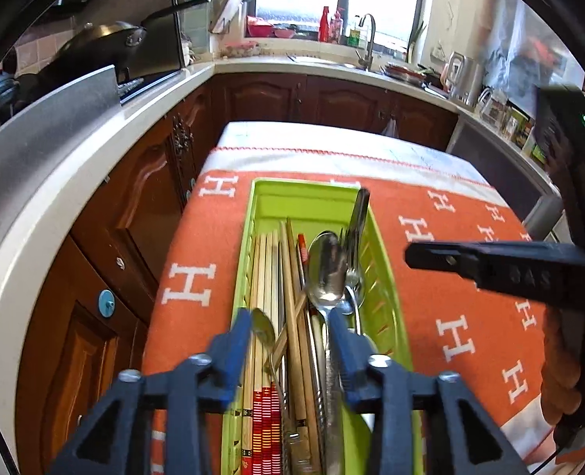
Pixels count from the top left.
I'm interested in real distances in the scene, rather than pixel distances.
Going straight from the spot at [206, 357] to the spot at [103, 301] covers 25.8 cm.
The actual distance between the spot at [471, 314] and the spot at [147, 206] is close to 51.3 cm.
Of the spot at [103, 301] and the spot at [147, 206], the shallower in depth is the spot at [103, 301].
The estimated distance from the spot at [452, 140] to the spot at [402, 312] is 111.8 cm.
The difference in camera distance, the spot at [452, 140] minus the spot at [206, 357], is 83.7 cm.
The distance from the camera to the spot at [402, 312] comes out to 20.4 cm.
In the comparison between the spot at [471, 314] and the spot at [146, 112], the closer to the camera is the spot at [471, 314].
